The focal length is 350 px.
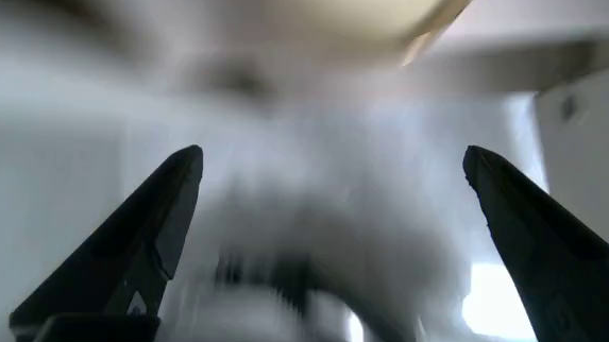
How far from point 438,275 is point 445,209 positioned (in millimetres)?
126

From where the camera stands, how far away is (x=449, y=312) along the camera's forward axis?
25.49 inches

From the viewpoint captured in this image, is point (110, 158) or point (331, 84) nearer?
point (331, 84)

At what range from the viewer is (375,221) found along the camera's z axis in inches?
26.67

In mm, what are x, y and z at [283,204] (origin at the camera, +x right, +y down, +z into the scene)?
(-43, 70, 728)

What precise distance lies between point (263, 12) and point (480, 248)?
0.558 m

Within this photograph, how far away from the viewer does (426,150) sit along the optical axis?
25.35 inches

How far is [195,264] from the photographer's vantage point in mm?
791

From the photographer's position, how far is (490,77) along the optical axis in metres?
0.487

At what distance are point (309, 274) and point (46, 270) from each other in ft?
1.626

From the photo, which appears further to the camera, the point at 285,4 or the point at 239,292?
the point at 239,292

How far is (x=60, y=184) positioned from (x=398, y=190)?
648mm

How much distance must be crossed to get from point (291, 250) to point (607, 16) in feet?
2.023

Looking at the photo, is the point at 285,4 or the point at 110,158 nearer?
the point at 285,4

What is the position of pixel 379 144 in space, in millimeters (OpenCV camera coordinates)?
(147, -51, 669)

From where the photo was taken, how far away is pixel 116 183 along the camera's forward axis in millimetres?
793

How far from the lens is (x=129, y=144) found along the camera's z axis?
2.669 feet

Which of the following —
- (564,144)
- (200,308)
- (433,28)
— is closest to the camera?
(433,28)

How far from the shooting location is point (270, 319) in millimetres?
524

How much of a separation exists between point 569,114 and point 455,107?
0.280 m

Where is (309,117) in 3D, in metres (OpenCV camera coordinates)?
(0.012, -0.110, 0.704)

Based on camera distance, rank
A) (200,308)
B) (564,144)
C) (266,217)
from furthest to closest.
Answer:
(266,217)
(200,308)
(564,144)

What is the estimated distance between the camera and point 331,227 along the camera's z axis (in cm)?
70.3
